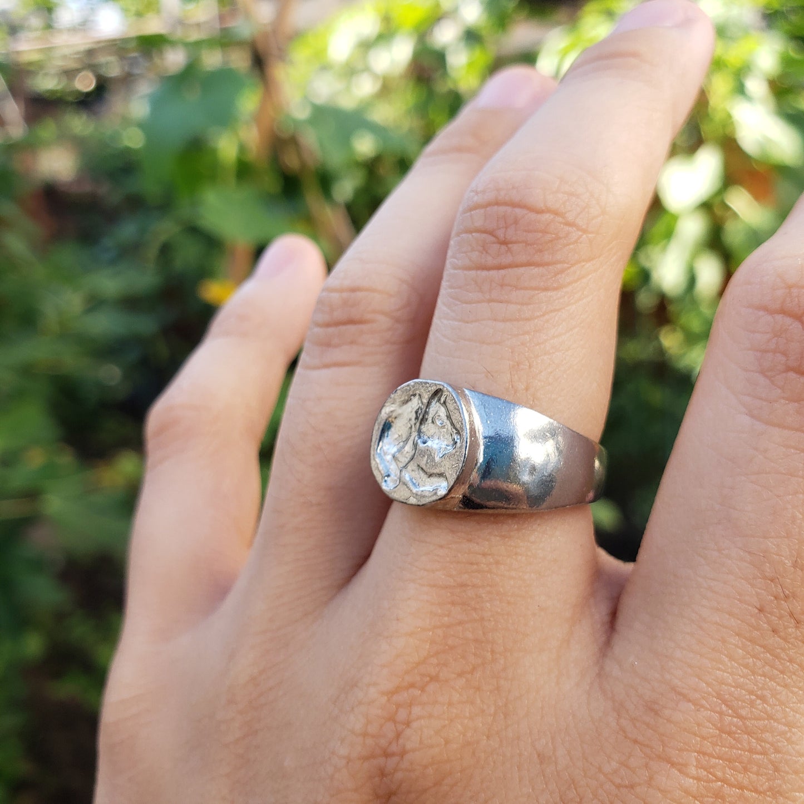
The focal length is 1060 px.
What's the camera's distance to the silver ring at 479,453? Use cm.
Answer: Roughly 9.7 centimeters from the viewpoint.
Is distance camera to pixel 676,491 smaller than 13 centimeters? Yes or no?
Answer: yes
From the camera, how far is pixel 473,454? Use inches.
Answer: I'd estimate 3.8 inches.
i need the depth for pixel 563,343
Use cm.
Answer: It's roughly 10.4 centimeters from the lens.
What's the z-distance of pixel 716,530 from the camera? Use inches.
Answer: The depth is 3.8 inches.
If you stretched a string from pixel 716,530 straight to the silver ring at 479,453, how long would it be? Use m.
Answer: I'd say 0.023 meters.
